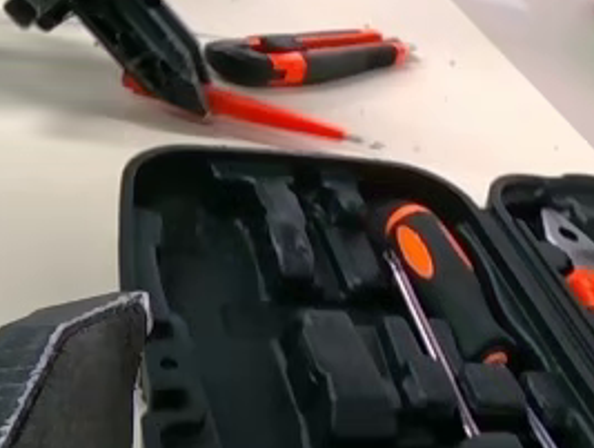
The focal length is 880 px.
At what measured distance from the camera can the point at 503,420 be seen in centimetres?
25.9

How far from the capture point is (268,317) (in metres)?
0.290

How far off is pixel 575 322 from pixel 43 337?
25.2cm

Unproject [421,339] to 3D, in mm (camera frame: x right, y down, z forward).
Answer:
(42, 39, 287)

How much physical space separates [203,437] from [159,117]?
0.217 meters

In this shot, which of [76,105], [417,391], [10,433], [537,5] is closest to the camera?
[10,433]

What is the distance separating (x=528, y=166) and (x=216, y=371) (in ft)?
0.885

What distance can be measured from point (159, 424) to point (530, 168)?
1.002ft

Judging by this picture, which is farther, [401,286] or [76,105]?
[76,105]

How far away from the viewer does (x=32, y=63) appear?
16.86 inches

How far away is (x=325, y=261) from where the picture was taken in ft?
1.052

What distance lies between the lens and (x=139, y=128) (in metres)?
0.401

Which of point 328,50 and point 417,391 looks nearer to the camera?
point 417,391

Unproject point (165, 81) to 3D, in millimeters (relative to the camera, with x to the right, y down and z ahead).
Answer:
(-58, -63, 404)

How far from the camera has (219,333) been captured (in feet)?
0.909

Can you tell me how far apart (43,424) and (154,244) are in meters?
0.233

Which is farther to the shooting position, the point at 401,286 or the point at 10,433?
the point at 401,286

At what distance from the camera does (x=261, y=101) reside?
0.460 m

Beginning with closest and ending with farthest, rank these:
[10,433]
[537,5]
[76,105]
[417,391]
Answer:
[10,433] → [417,391] → [76,105] → [537,5]

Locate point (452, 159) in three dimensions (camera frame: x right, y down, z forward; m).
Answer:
(0.082, -0.033, 0.458)

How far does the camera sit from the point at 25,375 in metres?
0.071

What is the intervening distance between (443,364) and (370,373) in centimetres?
2.6

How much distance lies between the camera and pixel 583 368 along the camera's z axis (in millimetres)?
274
